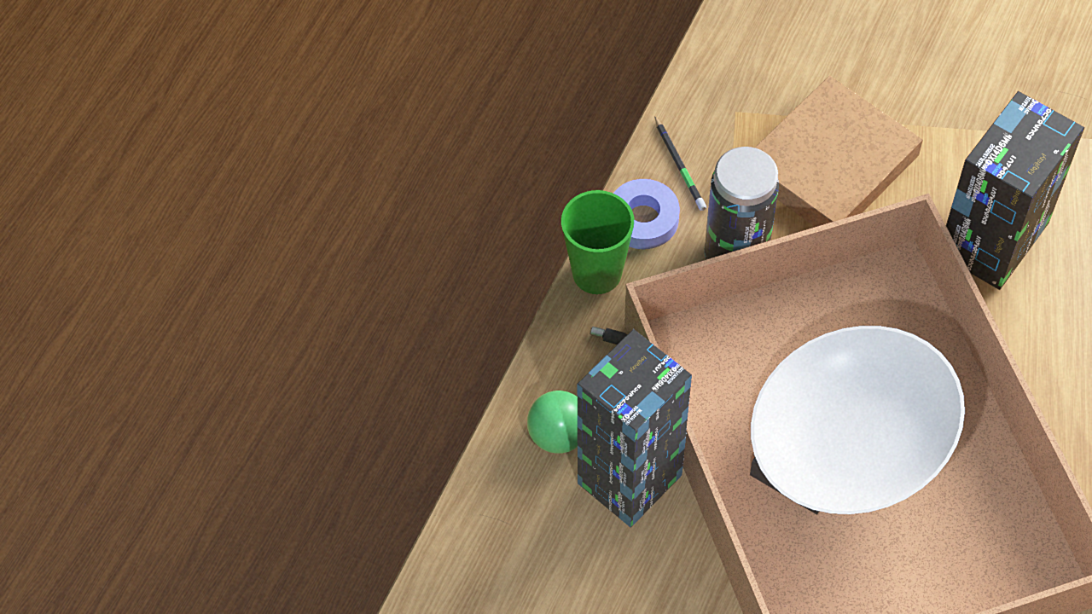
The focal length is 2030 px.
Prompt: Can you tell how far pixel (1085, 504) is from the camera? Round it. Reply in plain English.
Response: The camera sees pixel (1085, 504) at a depth of 6 feet.

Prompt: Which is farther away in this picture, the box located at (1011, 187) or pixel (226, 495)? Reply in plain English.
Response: Of the pair the box located at (1011, 187) and pixel (226, 495), the one farther out is pixel (226, 495).

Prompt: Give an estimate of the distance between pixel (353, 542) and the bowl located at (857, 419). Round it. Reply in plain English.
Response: The distance from pixel (353, 542) to the bowl located at (857, 419) is 3 feet.

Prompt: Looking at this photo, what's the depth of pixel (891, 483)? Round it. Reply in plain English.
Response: Looking through the camera, pixel (891, 483) is about 6 feet away.

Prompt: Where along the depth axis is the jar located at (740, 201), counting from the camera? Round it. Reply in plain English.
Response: The estimated depth of the jar located at (740, 201) from the camera is 6 feet.

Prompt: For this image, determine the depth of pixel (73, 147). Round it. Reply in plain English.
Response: The picture puts pixel (73, 147) at a depth of 10 feet.

